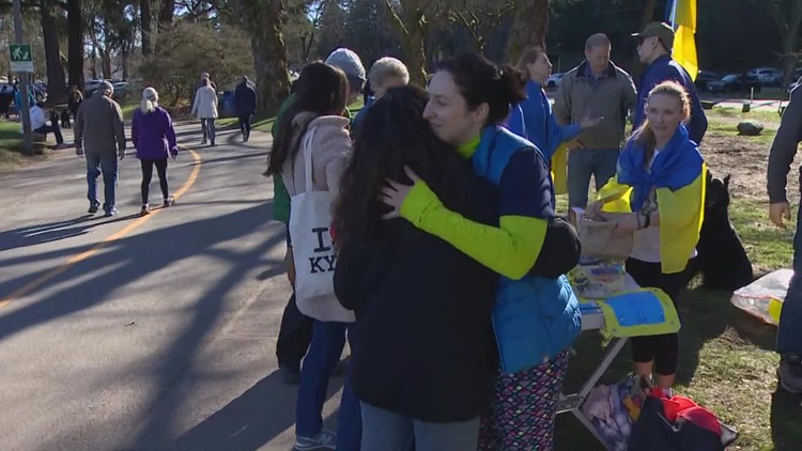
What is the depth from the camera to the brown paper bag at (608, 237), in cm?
387.5
